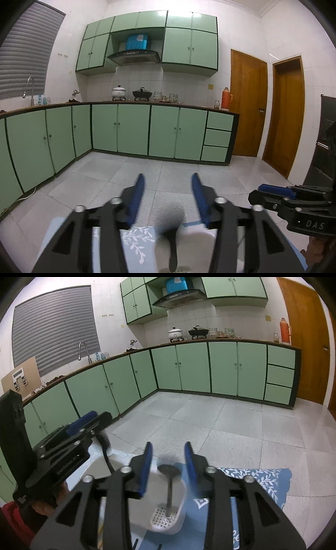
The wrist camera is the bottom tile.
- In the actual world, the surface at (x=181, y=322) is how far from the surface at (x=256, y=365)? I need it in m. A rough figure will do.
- 1.5 meters.
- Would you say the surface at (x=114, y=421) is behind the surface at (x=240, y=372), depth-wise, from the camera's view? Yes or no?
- Yes.
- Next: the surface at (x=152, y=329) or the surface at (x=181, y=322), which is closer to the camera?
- The surface at (x=181, y=322).
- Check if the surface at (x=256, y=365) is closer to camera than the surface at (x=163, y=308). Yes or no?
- Yes.
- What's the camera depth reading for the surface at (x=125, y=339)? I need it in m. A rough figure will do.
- 2.0 meters.
